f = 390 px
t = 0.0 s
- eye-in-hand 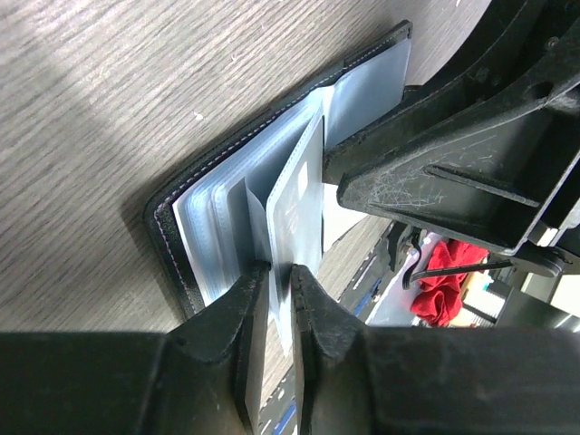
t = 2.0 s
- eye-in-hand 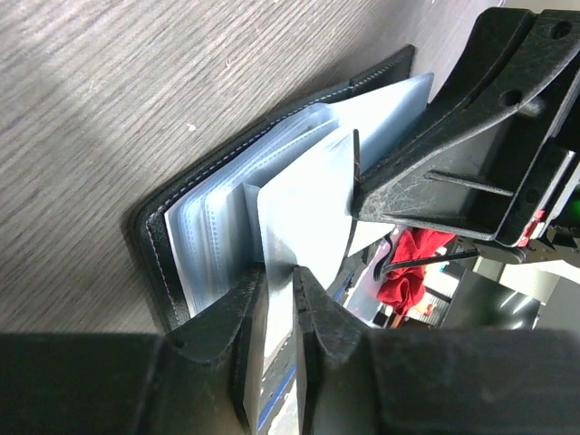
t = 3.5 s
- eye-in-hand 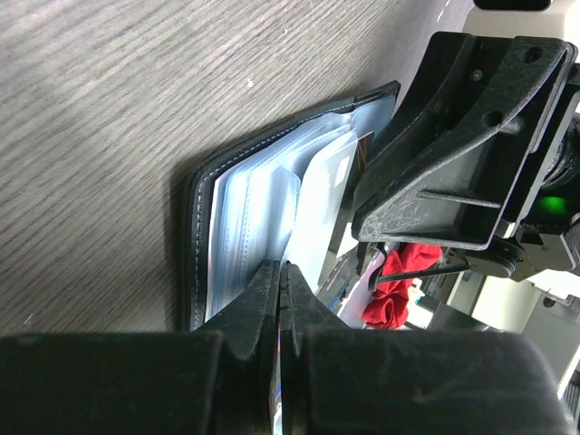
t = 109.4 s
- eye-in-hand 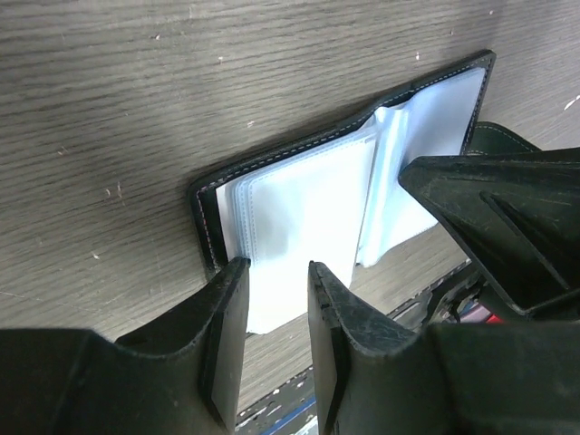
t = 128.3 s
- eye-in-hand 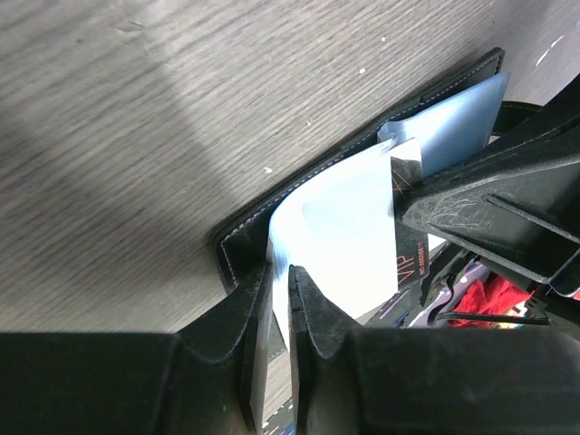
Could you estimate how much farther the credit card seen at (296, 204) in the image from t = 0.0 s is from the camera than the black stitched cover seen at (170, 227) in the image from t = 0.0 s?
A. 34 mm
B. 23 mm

A

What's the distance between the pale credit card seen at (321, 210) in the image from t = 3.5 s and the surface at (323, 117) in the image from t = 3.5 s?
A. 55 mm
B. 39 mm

B

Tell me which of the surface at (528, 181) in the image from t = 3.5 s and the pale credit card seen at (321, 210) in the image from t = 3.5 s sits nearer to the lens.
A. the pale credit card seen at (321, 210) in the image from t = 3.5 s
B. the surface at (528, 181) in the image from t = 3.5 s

A

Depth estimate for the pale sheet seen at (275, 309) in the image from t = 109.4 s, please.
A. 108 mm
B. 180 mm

B

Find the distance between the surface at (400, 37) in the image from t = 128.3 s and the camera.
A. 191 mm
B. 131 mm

B

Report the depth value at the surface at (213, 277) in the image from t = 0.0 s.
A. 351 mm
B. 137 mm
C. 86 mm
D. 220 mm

B

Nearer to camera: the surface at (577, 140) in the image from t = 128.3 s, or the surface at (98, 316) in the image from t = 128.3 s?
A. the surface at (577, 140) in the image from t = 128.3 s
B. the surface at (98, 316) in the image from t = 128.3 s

B

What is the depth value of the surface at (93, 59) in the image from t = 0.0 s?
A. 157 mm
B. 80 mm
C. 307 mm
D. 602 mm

B

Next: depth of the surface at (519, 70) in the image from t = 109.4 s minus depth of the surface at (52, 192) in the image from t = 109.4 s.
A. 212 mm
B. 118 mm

B

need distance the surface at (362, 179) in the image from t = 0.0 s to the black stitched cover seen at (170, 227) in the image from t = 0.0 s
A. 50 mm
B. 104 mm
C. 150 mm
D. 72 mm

D

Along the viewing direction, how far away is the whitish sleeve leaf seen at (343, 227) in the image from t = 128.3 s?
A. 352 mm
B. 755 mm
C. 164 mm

C

